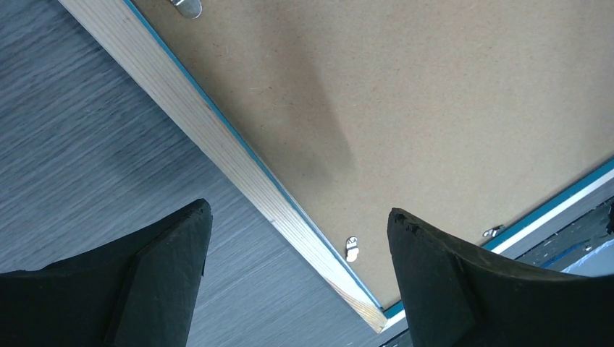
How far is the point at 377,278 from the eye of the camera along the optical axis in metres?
0.257

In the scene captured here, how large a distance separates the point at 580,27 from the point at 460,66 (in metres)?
0.087

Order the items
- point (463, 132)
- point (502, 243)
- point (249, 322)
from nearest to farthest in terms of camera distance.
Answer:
point (463, 132) → point (249, 322) → point (502, 243)

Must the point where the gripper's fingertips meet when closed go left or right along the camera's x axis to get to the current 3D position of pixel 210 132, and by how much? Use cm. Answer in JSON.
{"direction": "left", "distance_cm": 4.1}

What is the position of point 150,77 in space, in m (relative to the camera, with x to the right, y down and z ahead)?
(-0.059, -0.037, 0.117)

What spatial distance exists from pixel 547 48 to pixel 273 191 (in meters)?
0.187

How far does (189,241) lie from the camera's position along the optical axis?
0.119m

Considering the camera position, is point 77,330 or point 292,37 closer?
point 77,330

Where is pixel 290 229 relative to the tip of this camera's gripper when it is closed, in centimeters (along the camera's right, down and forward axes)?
(-0.6, 1.4, 3.2)

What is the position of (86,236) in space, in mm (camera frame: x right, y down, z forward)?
(-107, 30, 151)

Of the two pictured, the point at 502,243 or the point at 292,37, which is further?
the point at 502,243

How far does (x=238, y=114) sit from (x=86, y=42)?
2.41 inches

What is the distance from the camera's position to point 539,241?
0.353 m

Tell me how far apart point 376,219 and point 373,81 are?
0.328 ft

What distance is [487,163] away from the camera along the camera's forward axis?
0.229 meters

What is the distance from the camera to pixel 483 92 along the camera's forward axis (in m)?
0.189

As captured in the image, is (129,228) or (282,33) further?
(129,228)

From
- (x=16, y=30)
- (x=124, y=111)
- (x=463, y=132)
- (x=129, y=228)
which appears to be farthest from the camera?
(x=463, y=132)

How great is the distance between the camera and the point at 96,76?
11.8 cm

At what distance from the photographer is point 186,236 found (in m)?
0.116

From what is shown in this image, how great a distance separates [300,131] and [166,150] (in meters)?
0.064

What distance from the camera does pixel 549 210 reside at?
0.281m

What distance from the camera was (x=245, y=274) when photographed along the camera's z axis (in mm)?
206

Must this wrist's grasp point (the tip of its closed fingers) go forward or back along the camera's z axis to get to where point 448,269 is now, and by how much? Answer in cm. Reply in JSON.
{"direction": "back", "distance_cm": 6.2}

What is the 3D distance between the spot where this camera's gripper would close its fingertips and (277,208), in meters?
0.025

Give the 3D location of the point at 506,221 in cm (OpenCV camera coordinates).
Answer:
(18.1, 4.3, 28.2)

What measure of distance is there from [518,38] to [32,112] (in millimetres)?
239
